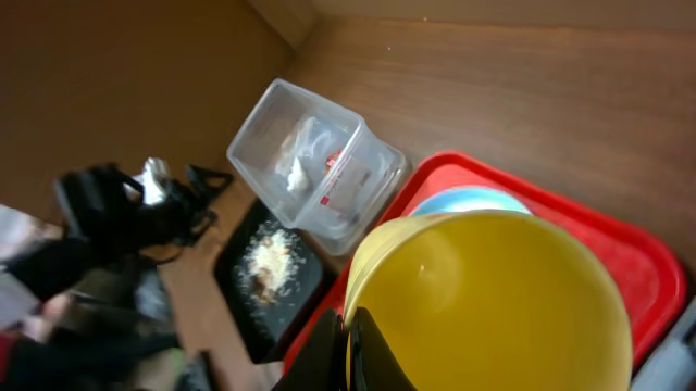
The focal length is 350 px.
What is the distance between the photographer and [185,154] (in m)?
0.907

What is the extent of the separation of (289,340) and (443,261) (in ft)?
1.352

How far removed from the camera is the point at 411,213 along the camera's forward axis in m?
0.450

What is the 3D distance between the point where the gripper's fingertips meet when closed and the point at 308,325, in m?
0.436

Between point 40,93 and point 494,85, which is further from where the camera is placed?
point 40,93

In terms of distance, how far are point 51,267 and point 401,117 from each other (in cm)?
50.0

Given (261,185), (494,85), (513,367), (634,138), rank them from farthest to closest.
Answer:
1. (261,185)
2. (494,85)
3. (634,138)
4. (513,367)

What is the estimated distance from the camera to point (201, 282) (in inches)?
29.85

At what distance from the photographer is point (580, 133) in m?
0.385

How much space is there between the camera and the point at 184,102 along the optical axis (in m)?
0.859

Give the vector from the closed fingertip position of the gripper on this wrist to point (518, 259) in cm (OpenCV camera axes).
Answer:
(5.7, -1.4, 2.0)

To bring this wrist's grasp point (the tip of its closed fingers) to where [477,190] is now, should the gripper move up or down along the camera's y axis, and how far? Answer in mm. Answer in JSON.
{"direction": "up", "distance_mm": 40}

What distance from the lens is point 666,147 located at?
330 mm

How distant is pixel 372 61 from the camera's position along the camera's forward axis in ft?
2.250

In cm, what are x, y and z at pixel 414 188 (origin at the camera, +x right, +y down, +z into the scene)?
(9.7, -0.9, 49.0)

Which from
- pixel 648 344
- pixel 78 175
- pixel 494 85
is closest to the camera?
pixel 648 344

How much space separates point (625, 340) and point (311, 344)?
79 mm

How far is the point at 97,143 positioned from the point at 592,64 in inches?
36.81

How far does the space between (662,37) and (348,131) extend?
42.5 centimetres

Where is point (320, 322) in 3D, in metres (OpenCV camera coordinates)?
(-0.006, 0.030, 0.082)

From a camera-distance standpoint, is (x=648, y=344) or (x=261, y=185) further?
(x=261, y=185)

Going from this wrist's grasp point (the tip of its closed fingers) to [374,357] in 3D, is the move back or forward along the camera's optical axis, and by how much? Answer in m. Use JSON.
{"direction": "back", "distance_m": 0.030}

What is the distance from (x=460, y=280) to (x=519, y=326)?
0.029m

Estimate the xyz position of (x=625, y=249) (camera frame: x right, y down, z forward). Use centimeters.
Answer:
(25.4, 4.9, 31.5)

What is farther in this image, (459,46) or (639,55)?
(459,46)

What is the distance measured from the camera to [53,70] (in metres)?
0.708

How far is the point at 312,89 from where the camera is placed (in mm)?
792
